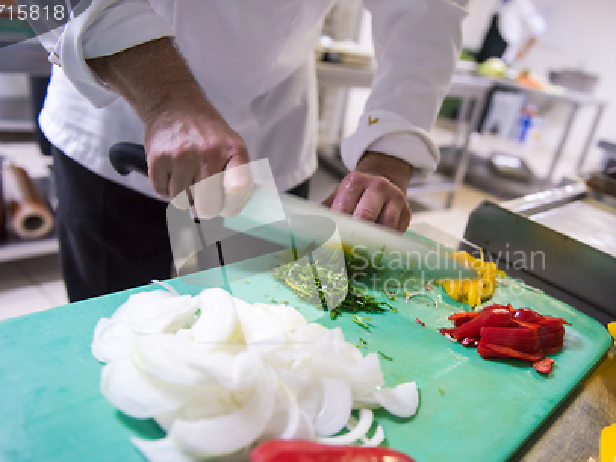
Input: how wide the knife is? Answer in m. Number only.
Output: 0.044
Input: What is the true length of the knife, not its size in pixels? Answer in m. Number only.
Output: 0.371
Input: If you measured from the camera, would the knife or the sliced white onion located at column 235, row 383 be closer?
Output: sliced white onion
